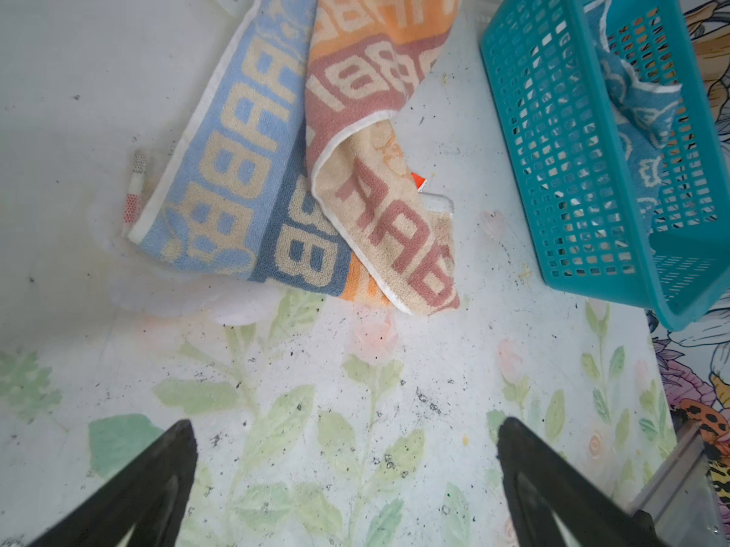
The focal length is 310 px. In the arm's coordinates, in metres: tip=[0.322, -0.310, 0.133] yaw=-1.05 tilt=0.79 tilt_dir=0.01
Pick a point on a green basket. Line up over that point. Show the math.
Green basket: at (668, 270)
Spot straight below the gripper: (264, 383)
Gap right in the picture ≈ 0.423 m
Gap up in the picture ≈ 0.090 m
Picture right, in the arm's axes = (cos(yaw), sin(yaw)) = (cos(-1.05), sin(-1.05)) = (0.498, -0.867)
Picture up, in the arm's axes = (-sin(yaw), cos(yaw)) = (0.867, 0.498)
Move = gap right × picture right + gap up × picture up = 0.423 × (0.498, -0.867) + 0.090 × (0.867, 0.498) = (0.289, -0.322) m
Goal = tip + move = (0.322, -0.310) + (0.289, -0.322) = (0.611, -0.632) m
Distance to move = √(0.289² + (-0.322)²) = 0.433 m
Lined up before the move (within 0.02 m)? 0.433 ≥ 0.02, so no
